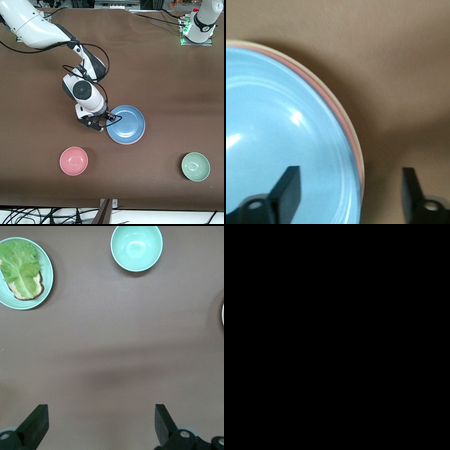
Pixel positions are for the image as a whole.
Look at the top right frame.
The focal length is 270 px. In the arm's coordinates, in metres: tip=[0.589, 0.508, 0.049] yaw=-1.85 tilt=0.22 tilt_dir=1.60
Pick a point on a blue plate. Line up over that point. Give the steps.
Blue plate: at (238, 137)
Going straight down, the gripper lands at: (362, 161)
Offset right in the picture: about -0.109 m
Offset up in the picture: about 0.006 m
Picture right, in the arm's axes = (cos(yaw), sin(yaw)) = (cos(-1.85), sin(-1.85)) = (-0.276, -0.961)
Picture up, in the arm's axes = (-sin(yaw), cos(yaw)) = (0.961, -0.276)
Move = offset right * picture right + offset up * picture up = -0.109 * (-0.276, -0.961) + 0.006 * (0.961, -0.276) = (0.036, 0.103) m
New position = tip + move = (0.589, 0.508) + (0.036, 0.103) = (0.625, 0.611) m
Distance to move = sqrt(0.036^2 + 0.103^2) = 0.109 m
Lined up before moving (within 0.02 m)? 0.109 >= 0.02, so no
